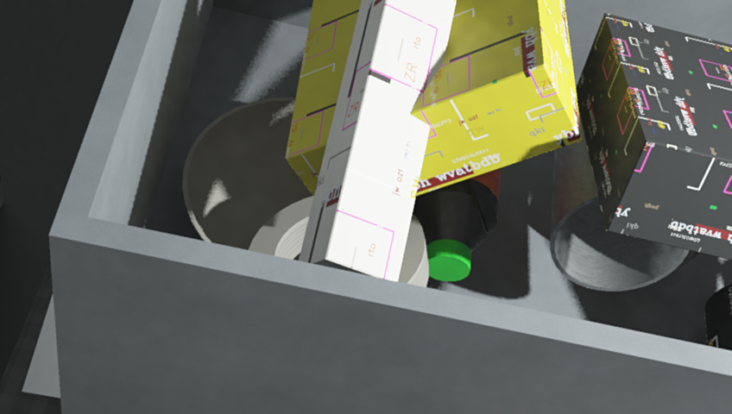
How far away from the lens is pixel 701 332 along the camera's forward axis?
2.572 feet

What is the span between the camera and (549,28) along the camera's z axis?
0.608m

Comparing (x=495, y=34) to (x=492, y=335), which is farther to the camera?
(x=495, y=34)

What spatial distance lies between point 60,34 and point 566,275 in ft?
4.296

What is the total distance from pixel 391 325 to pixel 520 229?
0.326 m

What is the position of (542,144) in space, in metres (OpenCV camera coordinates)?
(0.099, -0.035, 0.597)

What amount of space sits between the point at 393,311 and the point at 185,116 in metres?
0.368

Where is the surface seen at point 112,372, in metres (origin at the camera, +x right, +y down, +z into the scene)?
(-0.137, 0.089, 0.572)

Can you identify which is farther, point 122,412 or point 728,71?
point 728,71

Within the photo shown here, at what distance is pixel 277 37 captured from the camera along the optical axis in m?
0.872

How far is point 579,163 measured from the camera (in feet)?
2.255

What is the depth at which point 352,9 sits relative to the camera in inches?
27.60

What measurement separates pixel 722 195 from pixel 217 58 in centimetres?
42.9

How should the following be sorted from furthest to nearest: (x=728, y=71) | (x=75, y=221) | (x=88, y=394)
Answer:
(x=728, y=71), (x=88, y=394), (x=75, y=221)

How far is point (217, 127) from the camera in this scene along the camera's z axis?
0.752 m

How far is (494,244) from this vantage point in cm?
79.3

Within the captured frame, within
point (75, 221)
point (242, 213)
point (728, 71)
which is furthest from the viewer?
point (242, 213)

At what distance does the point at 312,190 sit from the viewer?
63.2 centimetres

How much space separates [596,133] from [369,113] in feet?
0.527

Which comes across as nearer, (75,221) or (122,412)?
(75,221)

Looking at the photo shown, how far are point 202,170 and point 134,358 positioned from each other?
0.707 ft

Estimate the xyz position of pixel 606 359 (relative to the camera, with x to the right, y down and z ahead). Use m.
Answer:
(0.114, 0.072, 0.503)

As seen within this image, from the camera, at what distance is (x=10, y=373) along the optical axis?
2.174 feet
